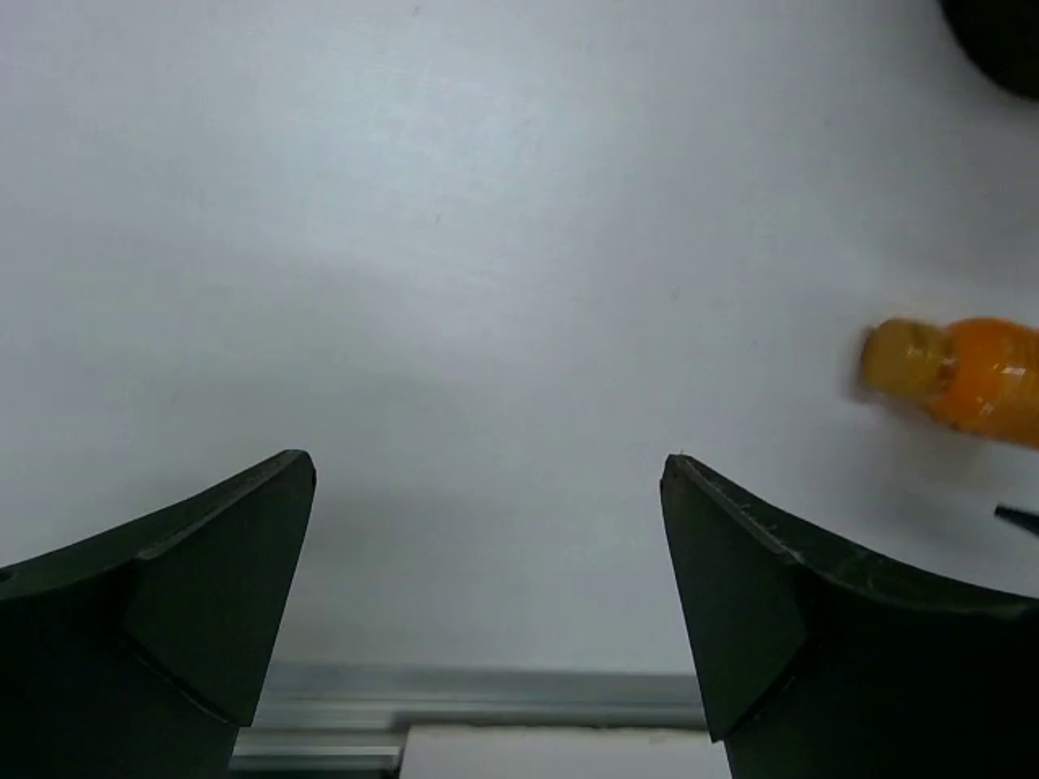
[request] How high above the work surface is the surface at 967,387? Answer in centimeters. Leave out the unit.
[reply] 4.6
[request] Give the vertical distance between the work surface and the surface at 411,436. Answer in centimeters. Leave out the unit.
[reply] 0.0
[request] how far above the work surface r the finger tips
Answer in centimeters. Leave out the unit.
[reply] 14.3
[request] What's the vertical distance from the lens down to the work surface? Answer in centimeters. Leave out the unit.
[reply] 28.5
